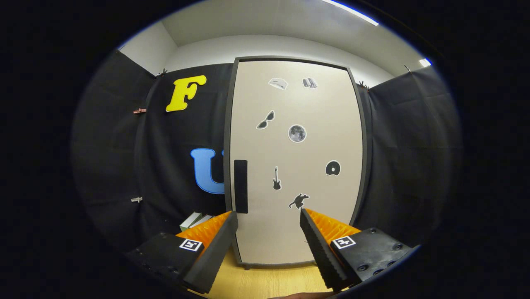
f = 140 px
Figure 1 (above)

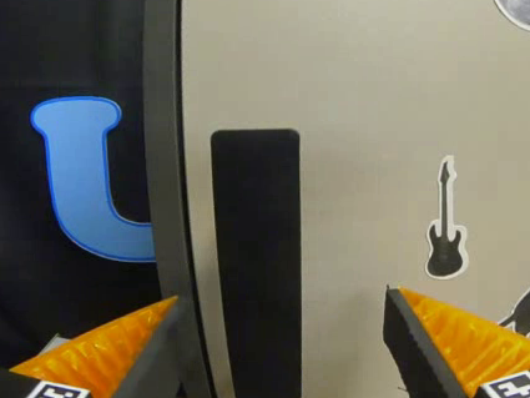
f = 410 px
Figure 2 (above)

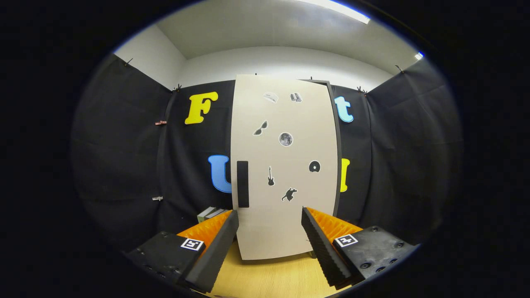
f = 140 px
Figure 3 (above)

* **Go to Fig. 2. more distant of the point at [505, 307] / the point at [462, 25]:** point at [505, 307]
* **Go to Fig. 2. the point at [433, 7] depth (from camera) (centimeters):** 15
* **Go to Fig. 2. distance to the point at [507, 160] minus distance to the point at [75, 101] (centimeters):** -39
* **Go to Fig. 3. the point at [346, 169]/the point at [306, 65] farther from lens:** point at [306, 65]
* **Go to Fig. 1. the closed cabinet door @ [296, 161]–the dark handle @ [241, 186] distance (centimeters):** 14
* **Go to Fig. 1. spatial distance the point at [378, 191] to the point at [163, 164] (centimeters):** 131
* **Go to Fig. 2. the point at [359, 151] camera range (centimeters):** 17
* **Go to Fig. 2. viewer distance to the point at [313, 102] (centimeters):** 16
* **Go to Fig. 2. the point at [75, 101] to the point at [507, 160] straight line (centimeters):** 58
